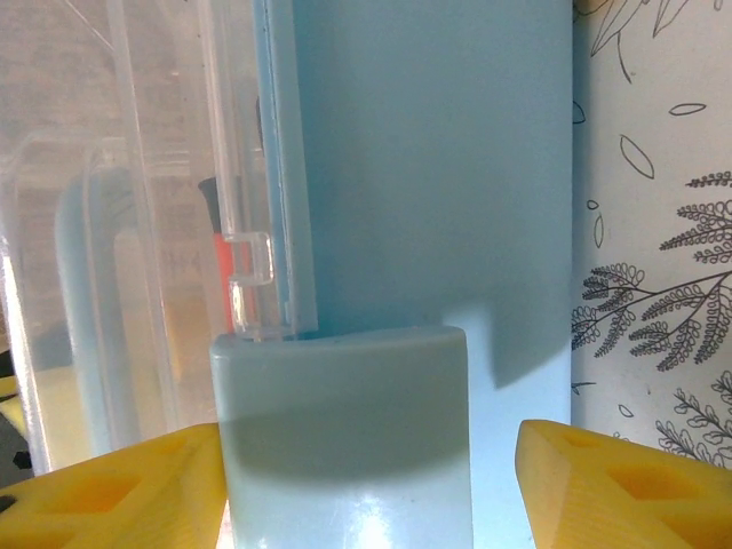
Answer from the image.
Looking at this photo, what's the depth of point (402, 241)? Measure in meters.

0.097 m

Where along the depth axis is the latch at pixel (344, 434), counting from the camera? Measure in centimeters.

8.5 cm

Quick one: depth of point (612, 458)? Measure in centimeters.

7.2 cm

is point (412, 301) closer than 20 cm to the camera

yep

